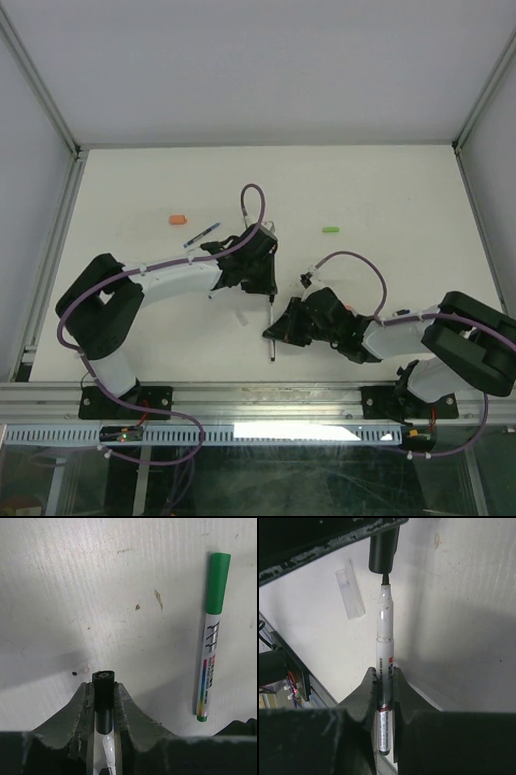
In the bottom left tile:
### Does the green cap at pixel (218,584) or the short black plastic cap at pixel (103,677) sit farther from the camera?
the green cap

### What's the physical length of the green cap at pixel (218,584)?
4.1 centimeters

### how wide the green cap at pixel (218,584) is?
1.2 centimeters

